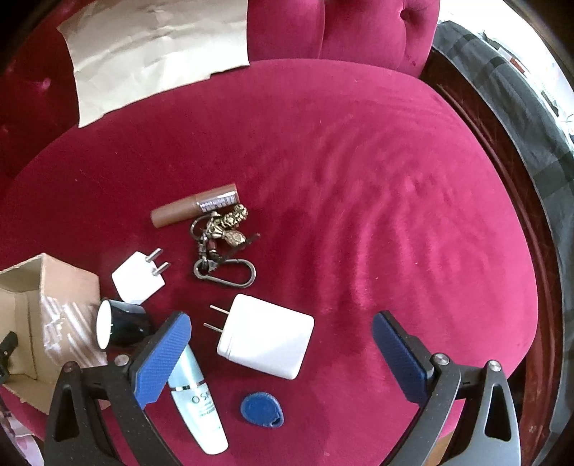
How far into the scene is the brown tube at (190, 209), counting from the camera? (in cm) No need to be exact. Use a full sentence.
The range from the camera to the brown tube at (190, 209) is 16 cm.
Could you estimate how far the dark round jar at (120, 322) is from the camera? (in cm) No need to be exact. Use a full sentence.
The estimated depth of the dark round jar at (120, 322) from the camera is 11 cm.
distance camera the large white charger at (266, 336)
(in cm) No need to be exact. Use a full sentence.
Measured from the camera, the large white charger at (266, 336) is 12 cm away.
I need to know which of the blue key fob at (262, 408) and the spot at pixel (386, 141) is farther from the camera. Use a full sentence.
In this photo, of the blue key fob at (262, 408) and the spot at pixel (386, 141), the more distant one is the spot at pixel (386, 141).
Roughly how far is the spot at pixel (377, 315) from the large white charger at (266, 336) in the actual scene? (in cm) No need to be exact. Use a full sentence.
The straight-line distance between the spot at pixel (377, 315) and the large white charger at (266, 336) is 6 cm.
